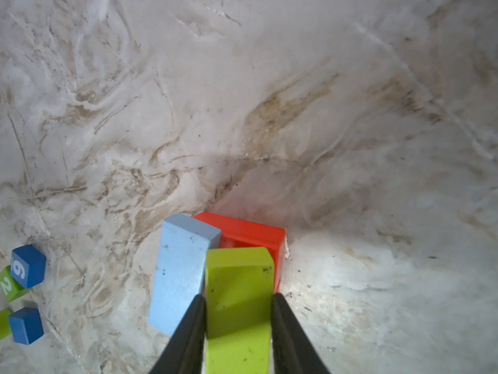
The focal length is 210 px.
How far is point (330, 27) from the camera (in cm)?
11.1
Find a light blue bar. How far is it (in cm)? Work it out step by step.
Pixel: (182, 272)
Opposite edges: (157, 329), (194, 219)
Size in the image = √((194 - 157)² + (329 - 219)²) = 116 px
Actual size ≈ 6.3 cm
Distance from the camera = focal length × actual size / size in the image = 210 × 6.3 / 116 = 11.4 cm
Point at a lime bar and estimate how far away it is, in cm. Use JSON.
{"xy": [237, 288], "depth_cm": 8.4}
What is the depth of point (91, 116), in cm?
17.6
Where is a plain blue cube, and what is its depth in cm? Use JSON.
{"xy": [26, 325], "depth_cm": 23.2}
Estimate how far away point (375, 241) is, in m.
0.115
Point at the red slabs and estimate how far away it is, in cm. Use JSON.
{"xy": [251, 233], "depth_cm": 11.9}
